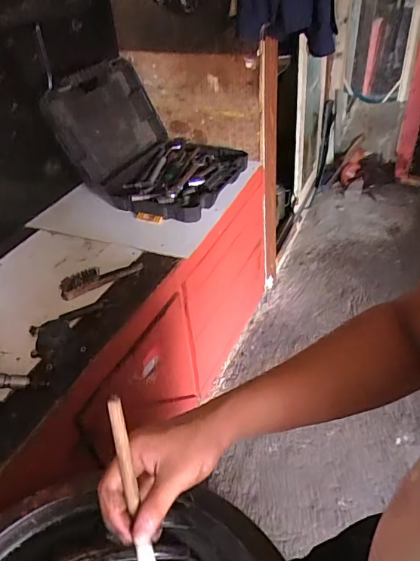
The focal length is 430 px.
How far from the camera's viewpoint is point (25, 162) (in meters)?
1.235

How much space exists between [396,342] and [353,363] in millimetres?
44

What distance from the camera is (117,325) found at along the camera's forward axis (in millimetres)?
952

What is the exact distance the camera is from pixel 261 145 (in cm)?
153.0

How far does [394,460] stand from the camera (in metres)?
1.353

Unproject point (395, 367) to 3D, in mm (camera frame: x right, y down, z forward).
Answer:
(175, 81, 404)

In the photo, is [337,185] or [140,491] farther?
[337,185]

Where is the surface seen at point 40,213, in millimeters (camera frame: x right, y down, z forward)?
(-519, -205, 1314)

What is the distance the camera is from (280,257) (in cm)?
205.4

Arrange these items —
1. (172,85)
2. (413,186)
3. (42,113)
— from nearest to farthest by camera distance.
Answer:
1. (42,113)
2. (172,85)
3. (413,186)

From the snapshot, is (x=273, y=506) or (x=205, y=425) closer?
(x=205, y=425)

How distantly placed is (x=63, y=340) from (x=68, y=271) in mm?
332

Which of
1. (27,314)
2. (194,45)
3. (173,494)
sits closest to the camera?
(173,494)

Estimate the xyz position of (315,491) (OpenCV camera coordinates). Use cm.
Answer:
(32.9, 66.0, 134.1)

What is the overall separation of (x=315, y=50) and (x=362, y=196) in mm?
1358

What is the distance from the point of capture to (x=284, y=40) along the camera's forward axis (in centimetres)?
157.2

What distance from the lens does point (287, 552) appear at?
1.174 meters

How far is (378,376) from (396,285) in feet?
5.400

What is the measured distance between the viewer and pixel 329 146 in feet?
8.174

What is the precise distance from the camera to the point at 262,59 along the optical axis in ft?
4.372

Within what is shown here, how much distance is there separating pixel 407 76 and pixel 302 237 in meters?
1.011

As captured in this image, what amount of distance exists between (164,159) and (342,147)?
164.2 cm

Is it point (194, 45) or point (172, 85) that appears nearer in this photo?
point (172, 85)
